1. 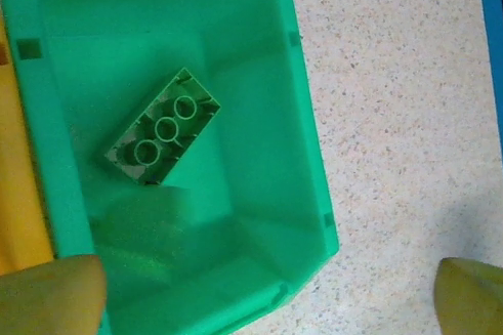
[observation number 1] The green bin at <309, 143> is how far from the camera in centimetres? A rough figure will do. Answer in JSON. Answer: {"result_cm": 19}
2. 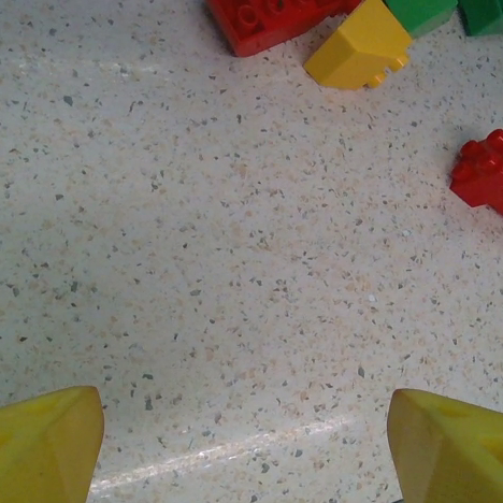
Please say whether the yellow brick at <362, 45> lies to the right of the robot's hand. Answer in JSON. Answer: {"result": true}
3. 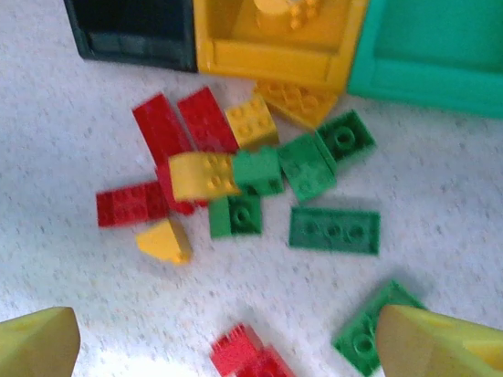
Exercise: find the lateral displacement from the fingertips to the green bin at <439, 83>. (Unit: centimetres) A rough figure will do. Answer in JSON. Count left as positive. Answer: {"left_cm": -15}
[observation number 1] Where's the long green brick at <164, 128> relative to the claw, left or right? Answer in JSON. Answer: {"result": "left"}
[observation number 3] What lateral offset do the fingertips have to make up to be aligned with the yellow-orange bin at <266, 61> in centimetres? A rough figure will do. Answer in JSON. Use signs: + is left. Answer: {"left_cm": -3}
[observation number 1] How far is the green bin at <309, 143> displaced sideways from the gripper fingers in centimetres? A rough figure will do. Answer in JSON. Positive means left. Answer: {"left_cm": -2}
